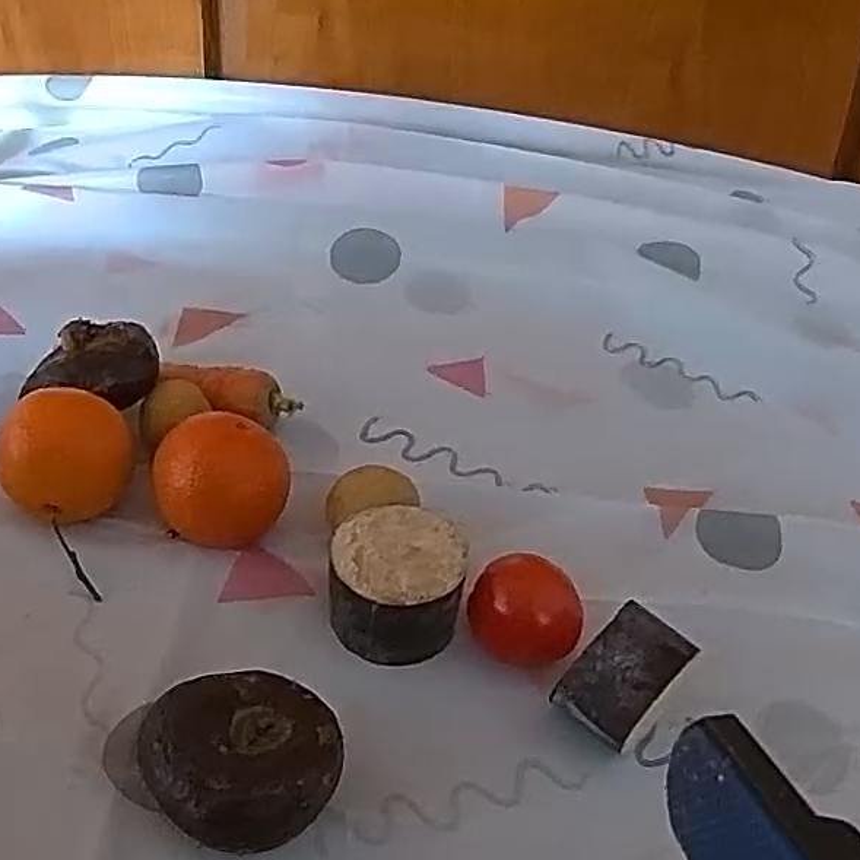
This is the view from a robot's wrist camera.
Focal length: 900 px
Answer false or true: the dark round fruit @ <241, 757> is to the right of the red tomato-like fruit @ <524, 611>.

false

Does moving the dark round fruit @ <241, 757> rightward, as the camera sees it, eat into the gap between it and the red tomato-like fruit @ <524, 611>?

yes

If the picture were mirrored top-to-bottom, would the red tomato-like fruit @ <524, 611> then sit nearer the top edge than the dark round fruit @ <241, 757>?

no

